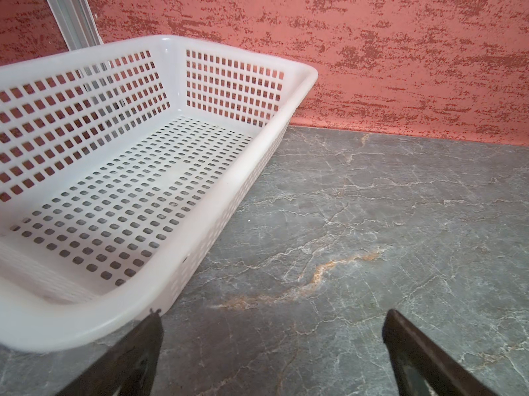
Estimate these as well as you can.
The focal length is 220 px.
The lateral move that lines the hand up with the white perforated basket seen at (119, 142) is 0.207 m to the left.
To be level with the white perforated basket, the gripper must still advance 0.247 m.
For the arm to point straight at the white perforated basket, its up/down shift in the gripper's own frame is 0.012 m up.
